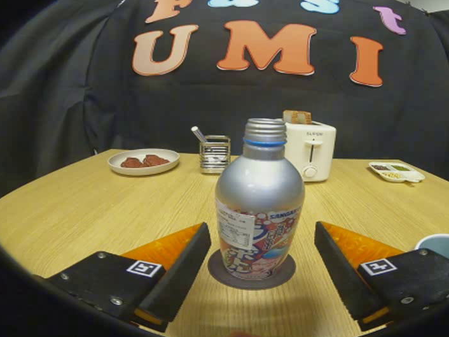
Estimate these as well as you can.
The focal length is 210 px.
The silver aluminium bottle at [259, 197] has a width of 6.3 centimeters.
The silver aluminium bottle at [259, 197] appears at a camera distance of 13.3 centimeters.
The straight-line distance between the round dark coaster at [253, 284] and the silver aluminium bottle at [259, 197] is 12.0 centimeters.
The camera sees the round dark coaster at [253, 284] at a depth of 16.8 centimeters.
